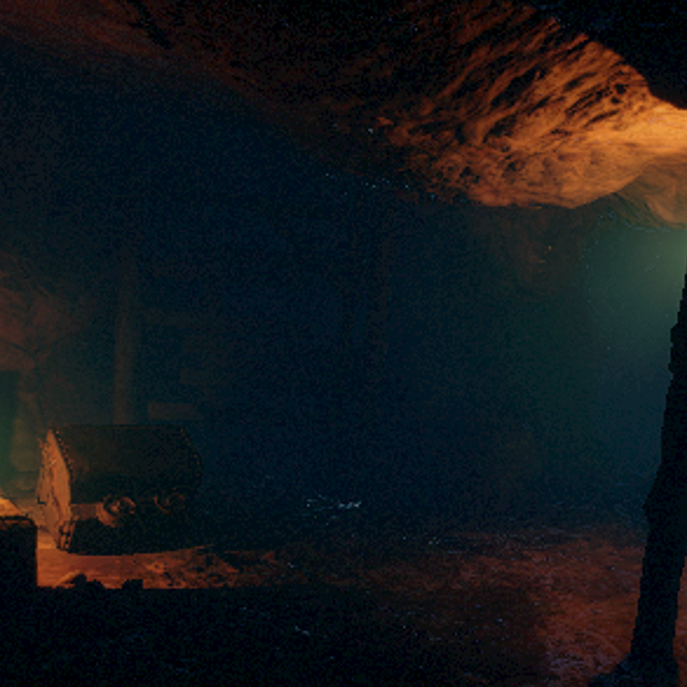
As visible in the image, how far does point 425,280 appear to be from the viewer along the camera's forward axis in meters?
13.0

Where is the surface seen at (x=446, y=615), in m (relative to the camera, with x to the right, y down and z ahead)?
(0.99, 2.62, 6.88)

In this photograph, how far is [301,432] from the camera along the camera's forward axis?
1274 centimetres

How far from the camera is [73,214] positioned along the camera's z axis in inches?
454

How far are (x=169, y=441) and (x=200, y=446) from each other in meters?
4.07

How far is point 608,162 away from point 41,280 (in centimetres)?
770

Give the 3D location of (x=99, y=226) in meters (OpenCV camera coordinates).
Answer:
(-3.47, -1.62, 11.72)

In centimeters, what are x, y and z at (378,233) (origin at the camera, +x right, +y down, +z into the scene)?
(55, -154, 1117)

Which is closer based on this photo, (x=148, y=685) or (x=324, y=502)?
(x=148, y=685)

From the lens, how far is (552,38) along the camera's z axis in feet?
18.2

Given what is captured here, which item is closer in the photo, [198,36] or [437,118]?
[198,36]

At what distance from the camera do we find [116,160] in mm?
11204

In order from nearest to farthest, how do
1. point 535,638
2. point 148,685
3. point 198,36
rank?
point 148,685 < point 198,36 < point 535,638

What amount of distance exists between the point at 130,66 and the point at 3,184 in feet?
11.0

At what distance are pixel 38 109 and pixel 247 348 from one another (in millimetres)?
3881

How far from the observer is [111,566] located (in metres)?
7.73

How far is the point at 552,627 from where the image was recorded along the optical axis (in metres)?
6.75

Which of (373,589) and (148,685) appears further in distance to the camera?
(373,589)

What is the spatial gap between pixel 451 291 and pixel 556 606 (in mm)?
6544

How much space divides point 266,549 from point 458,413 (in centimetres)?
570

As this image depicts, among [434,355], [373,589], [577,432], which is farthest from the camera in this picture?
[577,432]

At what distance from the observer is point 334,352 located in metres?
11.4

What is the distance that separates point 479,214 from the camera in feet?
38.4
